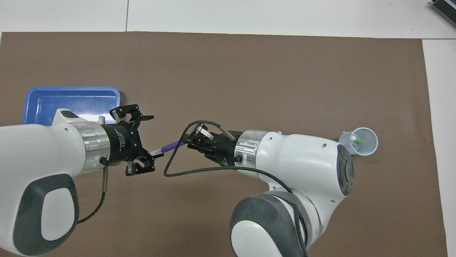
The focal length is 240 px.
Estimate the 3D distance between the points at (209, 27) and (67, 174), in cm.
75.4
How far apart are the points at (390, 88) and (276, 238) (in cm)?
87.2
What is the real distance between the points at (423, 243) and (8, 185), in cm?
111.6
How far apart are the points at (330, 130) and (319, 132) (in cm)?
4.4
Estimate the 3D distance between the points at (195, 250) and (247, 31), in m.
0.813
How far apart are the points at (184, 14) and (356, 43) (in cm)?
67.0
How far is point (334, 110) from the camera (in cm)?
89.5
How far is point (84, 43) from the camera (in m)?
0.925
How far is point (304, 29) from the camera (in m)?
0.940
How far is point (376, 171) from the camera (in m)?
0.866
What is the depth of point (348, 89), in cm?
91.0
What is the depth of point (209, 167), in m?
0.860
